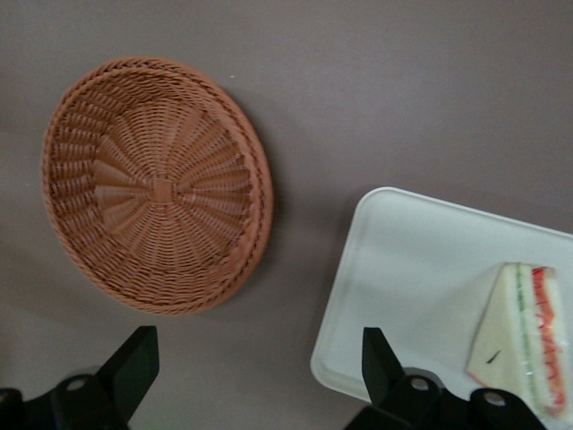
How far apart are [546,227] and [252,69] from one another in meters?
0.356

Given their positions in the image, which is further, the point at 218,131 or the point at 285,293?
the point at 285,293

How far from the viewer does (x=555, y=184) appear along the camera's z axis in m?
0.348

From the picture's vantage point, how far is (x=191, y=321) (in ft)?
1.572

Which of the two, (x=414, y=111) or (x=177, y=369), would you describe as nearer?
(x=414, y=111)

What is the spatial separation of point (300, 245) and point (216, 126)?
0.560 feet

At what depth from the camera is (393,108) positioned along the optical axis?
367mm

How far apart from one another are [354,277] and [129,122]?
332 millimetres

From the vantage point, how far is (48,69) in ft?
1.468

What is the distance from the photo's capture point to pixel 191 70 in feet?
1.135

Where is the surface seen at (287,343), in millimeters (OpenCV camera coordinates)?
(-2, 162, 453)

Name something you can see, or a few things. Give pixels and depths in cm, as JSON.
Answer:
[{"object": "basket", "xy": [157, 184], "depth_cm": 43.2}, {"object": "pale tray", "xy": [402, 269], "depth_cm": 40.0}, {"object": "sandwich", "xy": [525, 336], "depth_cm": 33.5}]

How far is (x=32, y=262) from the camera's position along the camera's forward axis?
52.1cm

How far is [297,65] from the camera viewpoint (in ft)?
1.244

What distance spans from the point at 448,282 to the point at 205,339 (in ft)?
1.062

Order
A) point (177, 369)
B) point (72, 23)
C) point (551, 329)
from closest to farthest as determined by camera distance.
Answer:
point (551, 329)
point (72, 23)
point (177, 369)

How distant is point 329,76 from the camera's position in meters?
0.374

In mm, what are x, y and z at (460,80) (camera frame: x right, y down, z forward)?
(173, -141, 348)
